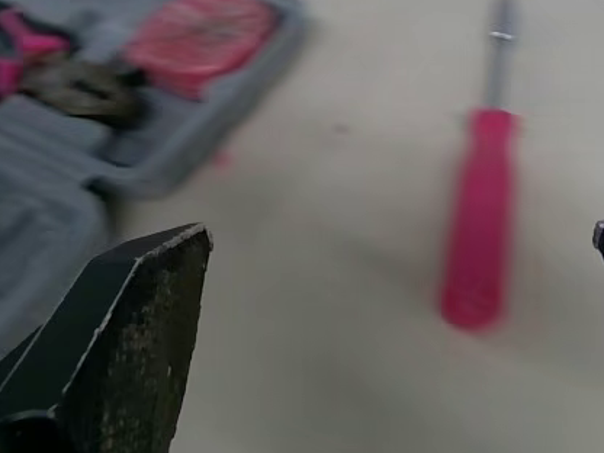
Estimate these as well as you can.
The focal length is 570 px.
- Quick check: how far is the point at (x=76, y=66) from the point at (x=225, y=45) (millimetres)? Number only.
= 63
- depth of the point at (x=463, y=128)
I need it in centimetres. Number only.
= 21.8
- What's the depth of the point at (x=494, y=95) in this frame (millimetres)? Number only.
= 226
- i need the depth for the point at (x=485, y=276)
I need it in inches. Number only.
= 6.7
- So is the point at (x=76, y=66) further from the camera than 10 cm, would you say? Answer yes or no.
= Yes.
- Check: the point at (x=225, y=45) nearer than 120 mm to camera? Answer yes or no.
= No.
